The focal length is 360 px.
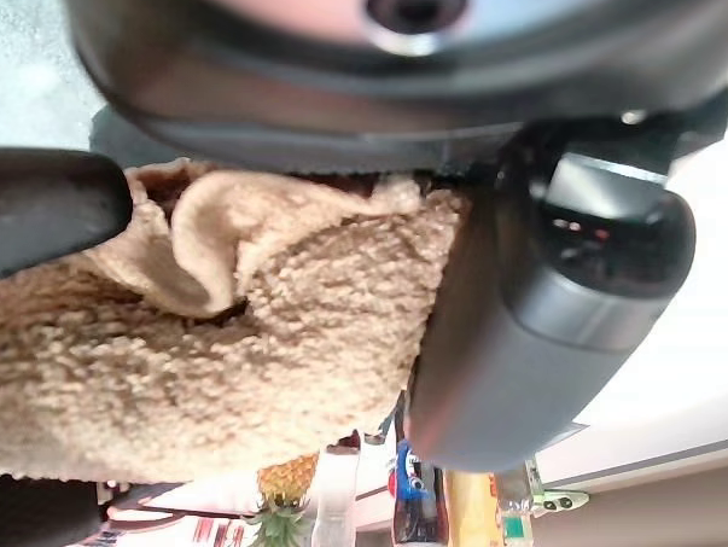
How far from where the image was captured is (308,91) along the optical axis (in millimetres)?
53

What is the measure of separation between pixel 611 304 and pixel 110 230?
0.319 feet

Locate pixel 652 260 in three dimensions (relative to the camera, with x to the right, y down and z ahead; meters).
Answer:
(0.044, -0.002, 0.053)

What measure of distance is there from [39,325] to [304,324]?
63 millimetres

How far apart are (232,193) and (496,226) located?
0.172 feet

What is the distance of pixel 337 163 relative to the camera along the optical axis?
0.06 m

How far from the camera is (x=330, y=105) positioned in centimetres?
5.4

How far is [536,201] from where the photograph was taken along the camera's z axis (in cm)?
5.5

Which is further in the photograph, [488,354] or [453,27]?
[488,354]

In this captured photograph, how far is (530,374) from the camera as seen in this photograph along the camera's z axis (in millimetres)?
66

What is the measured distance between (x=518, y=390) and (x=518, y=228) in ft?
0.11

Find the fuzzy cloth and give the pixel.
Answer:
(225,338)

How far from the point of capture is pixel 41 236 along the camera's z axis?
78mm

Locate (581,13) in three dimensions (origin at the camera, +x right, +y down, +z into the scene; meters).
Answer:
(0.024, -0.029, 0.041)

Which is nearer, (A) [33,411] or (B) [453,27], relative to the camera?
(B) [453,27]

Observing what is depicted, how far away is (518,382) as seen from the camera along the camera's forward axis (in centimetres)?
6.9

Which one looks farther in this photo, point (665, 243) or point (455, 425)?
point (455, 425)

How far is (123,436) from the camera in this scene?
84mm
